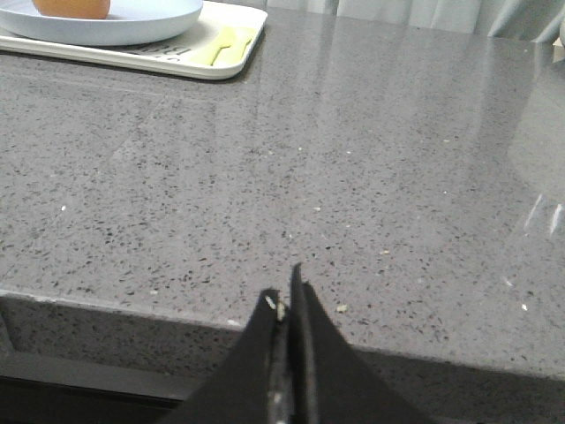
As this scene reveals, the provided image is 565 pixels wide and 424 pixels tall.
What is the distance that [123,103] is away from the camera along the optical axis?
327 millimetres

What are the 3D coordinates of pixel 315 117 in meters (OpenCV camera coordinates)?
(0.029, -0.069, 0.352)

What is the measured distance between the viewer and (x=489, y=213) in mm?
261

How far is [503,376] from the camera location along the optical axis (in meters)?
0.172

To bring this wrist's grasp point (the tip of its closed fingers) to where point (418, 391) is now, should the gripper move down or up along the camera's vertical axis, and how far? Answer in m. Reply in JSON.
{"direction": "down", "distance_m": 0.046}

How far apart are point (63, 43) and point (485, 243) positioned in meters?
0.388

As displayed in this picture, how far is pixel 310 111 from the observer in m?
0.360

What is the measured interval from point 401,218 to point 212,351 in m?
0.129

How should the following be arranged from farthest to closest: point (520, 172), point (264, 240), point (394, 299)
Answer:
point (520, 172), point (264, 240), point (394, 299)

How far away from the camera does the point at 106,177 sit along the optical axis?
0.247 metres

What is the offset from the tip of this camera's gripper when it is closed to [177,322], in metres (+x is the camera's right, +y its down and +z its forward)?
(-0.044, 0.016, 0.056)

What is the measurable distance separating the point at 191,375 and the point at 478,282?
14.0cm

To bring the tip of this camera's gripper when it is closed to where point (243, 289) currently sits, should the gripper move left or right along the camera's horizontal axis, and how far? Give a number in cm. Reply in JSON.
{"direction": "left", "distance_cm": 1.9}

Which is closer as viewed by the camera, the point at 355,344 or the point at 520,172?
the point at 355,344

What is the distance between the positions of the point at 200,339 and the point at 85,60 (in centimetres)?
31.2

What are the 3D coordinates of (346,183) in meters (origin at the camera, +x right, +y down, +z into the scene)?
(0.042, -0.012, 0.272)

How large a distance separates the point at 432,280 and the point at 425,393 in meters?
0.051

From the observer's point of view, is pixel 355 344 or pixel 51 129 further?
pixel 51 129

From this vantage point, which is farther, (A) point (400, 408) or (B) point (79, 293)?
(B) point (79, 293)

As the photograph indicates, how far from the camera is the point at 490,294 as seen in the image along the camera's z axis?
203 mm

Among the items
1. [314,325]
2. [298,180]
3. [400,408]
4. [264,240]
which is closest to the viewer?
[400,408]

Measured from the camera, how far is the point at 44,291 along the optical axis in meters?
0.176

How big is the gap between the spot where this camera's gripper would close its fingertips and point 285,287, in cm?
7.6

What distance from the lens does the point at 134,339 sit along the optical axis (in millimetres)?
179

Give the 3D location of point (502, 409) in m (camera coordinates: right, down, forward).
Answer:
(0.092, 0.085, 0.180)

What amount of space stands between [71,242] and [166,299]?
58 millimetres

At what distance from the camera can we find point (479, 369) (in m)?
0.171
